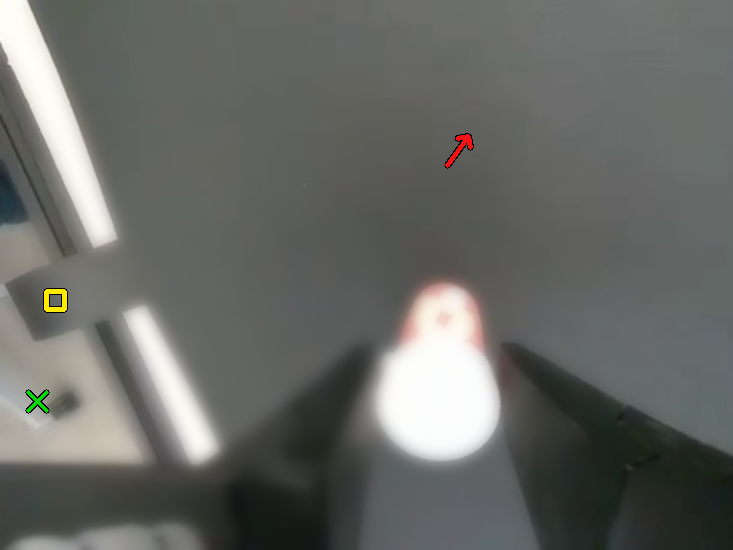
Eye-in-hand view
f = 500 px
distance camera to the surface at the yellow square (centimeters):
18.0
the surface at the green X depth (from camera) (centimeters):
124.6
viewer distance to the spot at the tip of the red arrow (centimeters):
14.4
